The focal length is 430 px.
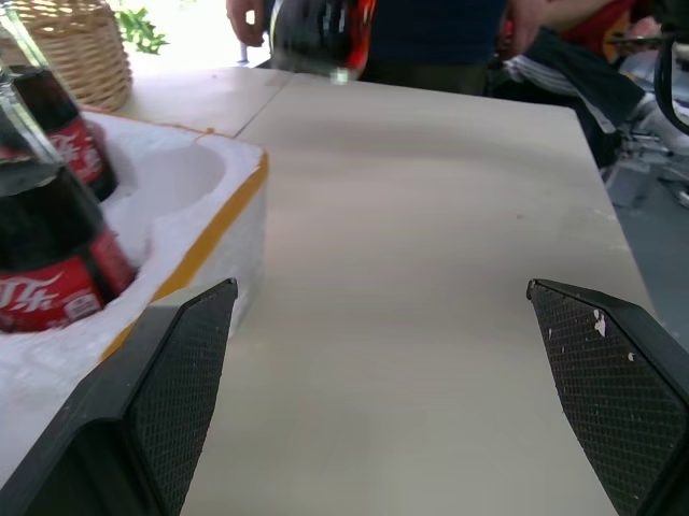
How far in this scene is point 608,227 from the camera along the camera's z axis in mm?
384

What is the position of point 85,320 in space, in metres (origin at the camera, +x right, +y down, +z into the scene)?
(-0.096, 0.023, 0.157)

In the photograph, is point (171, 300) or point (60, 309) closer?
point (171, 300)

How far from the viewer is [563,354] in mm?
88

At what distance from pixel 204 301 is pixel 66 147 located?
199 millimetres

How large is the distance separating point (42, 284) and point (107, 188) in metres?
0.11

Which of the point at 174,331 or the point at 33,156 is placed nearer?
the point at 174,331

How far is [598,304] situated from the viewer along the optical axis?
3.08 inches

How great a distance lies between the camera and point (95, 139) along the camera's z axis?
246mm

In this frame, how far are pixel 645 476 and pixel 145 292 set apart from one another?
0.528 feet

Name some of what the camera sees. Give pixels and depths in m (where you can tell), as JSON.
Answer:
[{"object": "foam crate", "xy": [210, 231], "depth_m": 0.197}, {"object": "bare tabletop", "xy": [430, 269]}]

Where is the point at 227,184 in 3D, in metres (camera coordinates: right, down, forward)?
(-0.061, -0.039, 0.223)

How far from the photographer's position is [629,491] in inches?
2.63

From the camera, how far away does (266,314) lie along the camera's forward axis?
0.28 m

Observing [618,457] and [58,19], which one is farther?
[58,19]

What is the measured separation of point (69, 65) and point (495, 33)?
2.051 ft

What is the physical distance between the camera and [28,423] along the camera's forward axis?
125 millimetres

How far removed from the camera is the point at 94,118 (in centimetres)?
26.6
